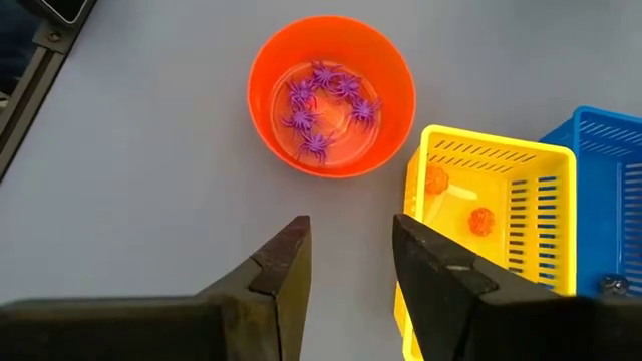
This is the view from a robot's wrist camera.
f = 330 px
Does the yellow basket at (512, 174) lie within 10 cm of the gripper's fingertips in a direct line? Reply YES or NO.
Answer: NO
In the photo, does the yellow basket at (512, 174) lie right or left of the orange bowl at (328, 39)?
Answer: right
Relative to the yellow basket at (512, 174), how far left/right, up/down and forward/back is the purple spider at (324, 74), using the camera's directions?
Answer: left by 15.5 cm, up by 8.2 cm, back by 0.1 cm
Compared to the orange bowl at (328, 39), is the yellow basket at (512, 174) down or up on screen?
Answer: down
